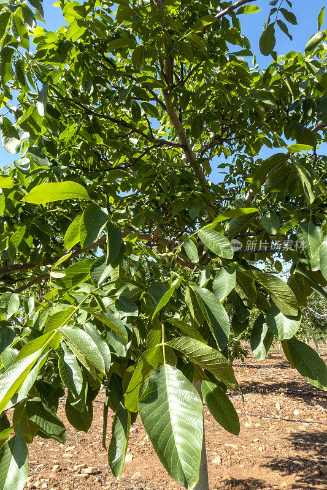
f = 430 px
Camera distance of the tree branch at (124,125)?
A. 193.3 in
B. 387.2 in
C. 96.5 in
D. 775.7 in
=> C
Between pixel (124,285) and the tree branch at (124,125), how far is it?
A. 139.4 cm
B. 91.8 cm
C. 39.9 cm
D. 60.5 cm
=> A
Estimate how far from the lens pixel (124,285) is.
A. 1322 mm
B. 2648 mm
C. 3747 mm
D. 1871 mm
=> A
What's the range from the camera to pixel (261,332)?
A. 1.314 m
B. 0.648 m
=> A
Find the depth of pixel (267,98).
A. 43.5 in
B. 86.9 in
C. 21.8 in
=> B
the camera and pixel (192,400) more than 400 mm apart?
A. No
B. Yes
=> B
